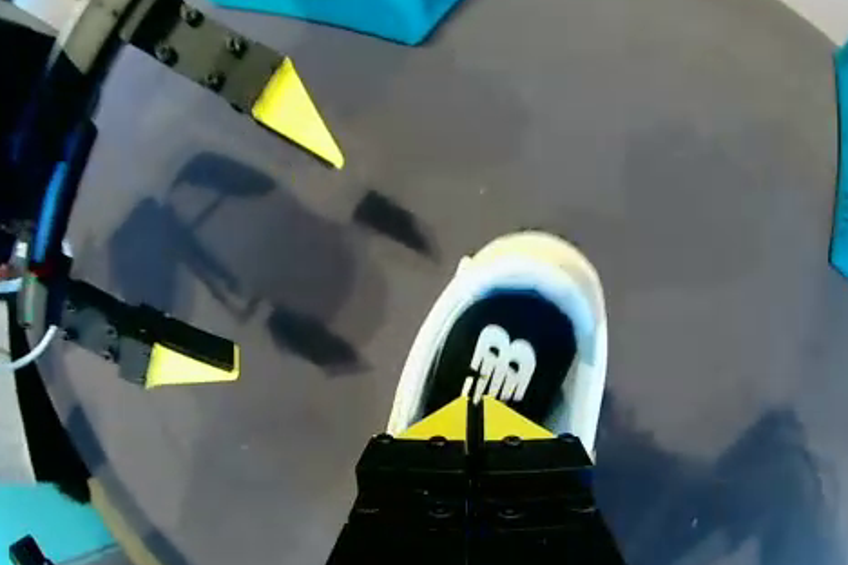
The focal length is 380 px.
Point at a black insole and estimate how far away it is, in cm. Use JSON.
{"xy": [526, 316], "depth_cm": 15.4}
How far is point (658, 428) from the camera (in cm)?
22.0
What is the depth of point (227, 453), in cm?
23.8
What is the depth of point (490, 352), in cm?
16.5
